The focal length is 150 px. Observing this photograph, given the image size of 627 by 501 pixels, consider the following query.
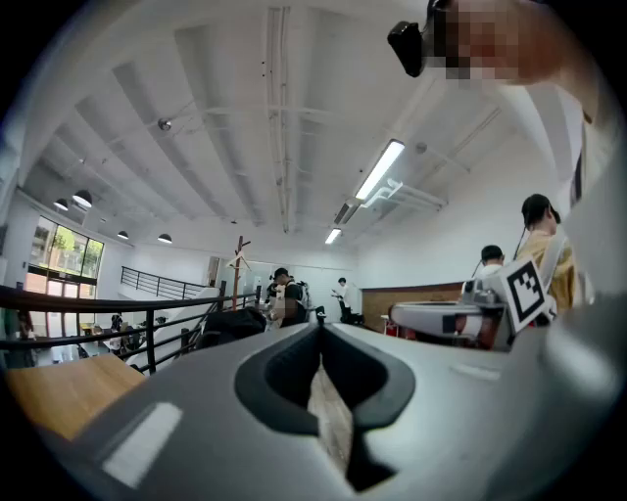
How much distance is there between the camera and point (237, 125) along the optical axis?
1.822 metres

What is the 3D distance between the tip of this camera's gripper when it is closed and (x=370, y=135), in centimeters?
264.4

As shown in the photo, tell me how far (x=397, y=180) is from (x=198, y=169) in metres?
4.592

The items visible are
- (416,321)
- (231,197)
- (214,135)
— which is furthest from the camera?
(231,197)

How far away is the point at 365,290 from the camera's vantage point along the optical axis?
5.343m

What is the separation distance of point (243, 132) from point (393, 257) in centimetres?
454.4

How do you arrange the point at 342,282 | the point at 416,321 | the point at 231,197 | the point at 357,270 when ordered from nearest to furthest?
the point at 416,321
the point at 231,197
the point at 342,282
the point at 357,270

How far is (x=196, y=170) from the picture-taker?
9.065ft

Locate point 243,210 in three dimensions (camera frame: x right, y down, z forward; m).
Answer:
(-2.759, -1.417, 4.766)

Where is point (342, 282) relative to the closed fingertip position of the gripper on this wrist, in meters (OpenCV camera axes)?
(0.722, 1.048, 4.896)

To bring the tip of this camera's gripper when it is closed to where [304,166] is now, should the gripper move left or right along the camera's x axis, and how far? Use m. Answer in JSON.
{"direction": "left", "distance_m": 0.348}

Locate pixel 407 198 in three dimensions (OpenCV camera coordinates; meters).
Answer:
(1.530, -0.943, 2.337)

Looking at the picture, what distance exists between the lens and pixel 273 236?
18.958 ft

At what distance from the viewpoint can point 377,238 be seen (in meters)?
4.824

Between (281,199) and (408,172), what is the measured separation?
9.823 feet

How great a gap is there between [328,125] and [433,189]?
2.403 m

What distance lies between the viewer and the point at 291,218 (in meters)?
4.671

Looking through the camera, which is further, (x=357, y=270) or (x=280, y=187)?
(x=357, y=270)

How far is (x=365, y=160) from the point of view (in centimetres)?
238.3

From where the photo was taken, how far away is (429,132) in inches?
58.19

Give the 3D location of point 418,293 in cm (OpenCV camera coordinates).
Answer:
(220.9, 96.5, 292.2)

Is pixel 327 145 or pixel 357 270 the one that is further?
pixel 357 270

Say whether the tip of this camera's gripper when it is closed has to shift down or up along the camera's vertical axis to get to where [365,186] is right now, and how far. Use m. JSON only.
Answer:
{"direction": "up", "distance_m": 1.130}

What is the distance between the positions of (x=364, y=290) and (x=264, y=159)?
17.183ft

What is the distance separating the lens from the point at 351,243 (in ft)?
20.529

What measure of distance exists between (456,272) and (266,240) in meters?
5.910

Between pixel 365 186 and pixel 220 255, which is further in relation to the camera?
pixel 220 255
